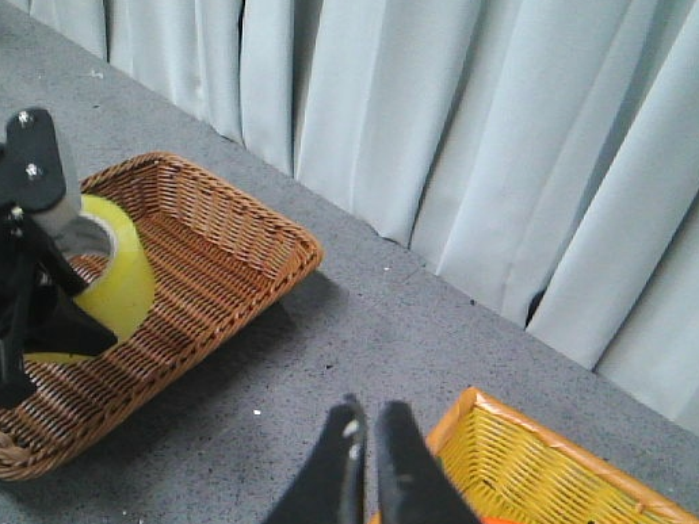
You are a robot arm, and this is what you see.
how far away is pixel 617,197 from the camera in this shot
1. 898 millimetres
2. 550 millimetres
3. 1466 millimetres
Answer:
2
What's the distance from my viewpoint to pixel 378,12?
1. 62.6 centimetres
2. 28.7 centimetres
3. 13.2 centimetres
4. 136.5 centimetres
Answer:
1
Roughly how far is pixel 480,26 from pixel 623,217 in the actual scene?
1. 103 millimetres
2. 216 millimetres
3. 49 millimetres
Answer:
2
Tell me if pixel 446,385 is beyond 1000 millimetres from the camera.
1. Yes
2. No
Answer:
2
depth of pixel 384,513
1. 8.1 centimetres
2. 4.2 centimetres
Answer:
1
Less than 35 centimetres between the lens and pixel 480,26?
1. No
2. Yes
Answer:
1
